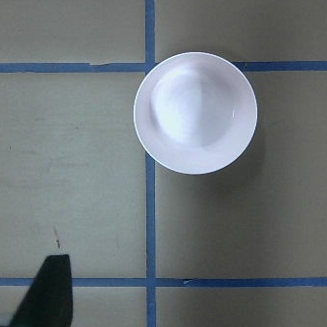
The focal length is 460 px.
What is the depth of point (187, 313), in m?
0.511
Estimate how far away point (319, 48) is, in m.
0.471
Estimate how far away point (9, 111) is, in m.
0.487
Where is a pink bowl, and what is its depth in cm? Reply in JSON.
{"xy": [195, 112], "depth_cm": 47.6}
